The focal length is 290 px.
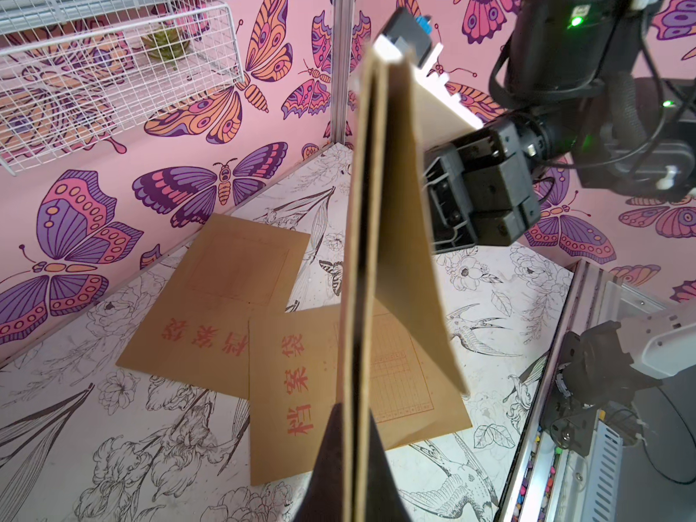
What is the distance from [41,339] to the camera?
50.4 centimetres

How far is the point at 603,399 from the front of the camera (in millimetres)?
435

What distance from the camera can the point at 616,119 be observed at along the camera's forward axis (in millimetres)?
196

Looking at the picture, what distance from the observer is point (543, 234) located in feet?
2.33

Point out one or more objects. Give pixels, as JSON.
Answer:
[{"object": "bag", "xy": [363, 271]}]

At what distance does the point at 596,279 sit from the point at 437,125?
0.68 metres

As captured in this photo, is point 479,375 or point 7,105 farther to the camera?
point 479,375

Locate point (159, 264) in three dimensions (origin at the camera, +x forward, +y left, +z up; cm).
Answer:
(60.2, 38.1, -0.7)

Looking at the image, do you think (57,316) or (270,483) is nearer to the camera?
(270,483)

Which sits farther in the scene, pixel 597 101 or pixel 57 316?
pixel 57 316

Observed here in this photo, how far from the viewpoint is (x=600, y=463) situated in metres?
0.45

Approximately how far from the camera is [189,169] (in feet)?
1.95

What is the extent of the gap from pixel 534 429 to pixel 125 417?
637mm

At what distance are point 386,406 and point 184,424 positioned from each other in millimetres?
308

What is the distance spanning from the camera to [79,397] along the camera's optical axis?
1.504 feet

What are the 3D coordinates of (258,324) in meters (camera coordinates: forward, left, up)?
(0.542, 0.164, -0.108)

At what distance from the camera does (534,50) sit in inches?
7.36

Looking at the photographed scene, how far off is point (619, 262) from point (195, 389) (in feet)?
2.89
